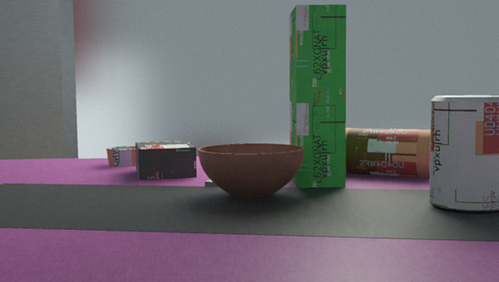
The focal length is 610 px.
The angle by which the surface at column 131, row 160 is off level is 81°.
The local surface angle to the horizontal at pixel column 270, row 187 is 42°.
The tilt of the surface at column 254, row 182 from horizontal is 50°.
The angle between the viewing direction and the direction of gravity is 85°.
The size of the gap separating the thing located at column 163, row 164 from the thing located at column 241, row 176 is 9.5 centimetres.
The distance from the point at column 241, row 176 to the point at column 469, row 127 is 22.8 centimetres.
